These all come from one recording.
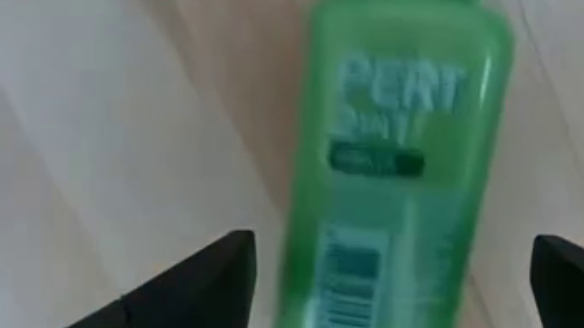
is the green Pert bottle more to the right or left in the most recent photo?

right

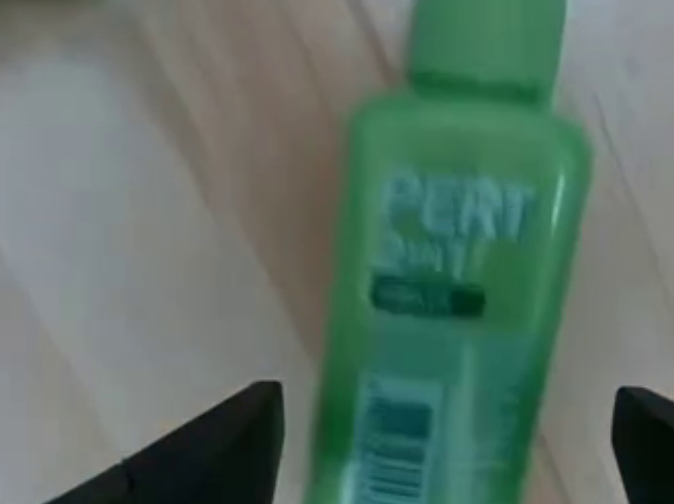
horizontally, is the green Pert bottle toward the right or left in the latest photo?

right

